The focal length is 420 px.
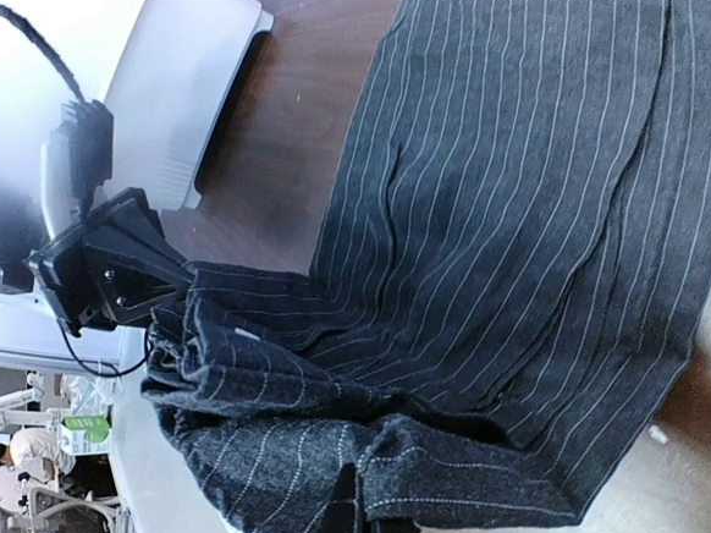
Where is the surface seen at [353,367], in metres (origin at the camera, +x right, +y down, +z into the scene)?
(-0.001, 0.055, 0.222)

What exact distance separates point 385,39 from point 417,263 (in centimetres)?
16.4

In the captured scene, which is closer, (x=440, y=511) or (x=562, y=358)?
(x=440, y=511)

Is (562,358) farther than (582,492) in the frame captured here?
Yes

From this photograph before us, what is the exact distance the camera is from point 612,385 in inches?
5.43

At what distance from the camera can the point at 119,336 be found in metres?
0.74

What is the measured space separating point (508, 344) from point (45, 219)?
274mm

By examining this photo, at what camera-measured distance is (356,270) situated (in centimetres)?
25.9

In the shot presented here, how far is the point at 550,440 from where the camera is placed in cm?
14.6

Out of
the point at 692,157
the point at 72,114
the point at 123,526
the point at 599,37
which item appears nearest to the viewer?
the point at 692,157

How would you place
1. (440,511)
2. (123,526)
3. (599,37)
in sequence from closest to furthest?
1. (440,511)
2. (599,37)
3. (123,526)

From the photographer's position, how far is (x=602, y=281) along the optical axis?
150 millimetres

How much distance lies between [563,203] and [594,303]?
45mm

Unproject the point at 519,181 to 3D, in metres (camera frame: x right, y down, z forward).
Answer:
(0.077, -0.040, 0.182)

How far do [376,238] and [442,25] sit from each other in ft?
0.46

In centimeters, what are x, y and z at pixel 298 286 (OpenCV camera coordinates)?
(-3.7, 1.3, 26.8)

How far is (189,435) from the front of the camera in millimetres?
144

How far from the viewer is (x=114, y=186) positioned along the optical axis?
1.437ft

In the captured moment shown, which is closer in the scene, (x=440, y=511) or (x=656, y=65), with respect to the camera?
(x=440, y=511)

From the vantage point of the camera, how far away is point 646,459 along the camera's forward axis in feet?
0.42

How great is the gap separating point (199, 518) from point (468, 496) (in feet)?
1.45

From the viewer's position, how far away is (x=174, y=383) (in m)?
0.15

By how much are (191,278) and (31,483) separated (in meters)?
2.38
